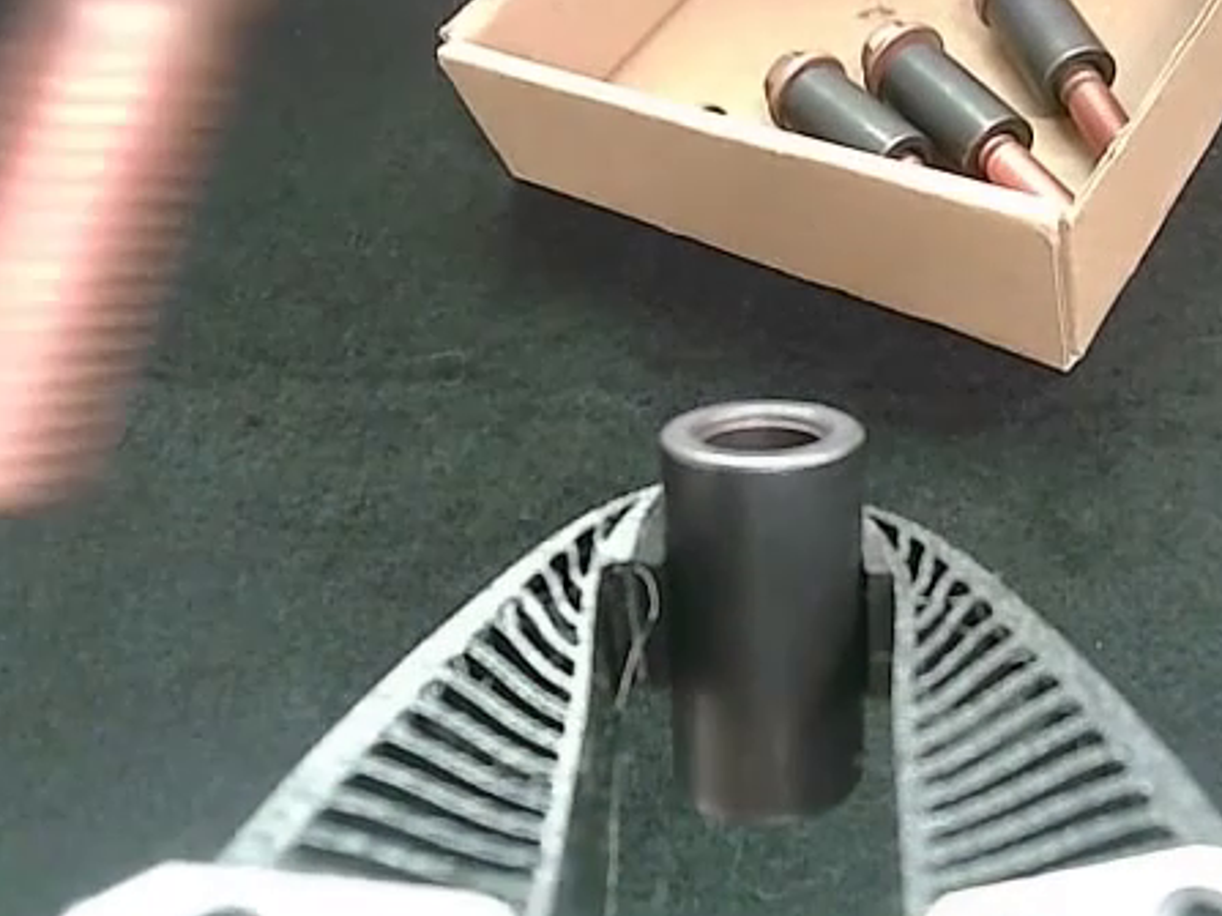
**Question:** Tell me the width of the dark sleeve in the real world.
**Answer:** 18 millimetres

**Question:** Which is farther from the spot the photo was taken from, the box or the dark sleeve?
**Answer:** the box

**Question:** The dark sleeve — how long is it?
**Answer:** 39 millimetres

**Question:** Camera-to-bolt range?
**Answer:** 364 millimetres

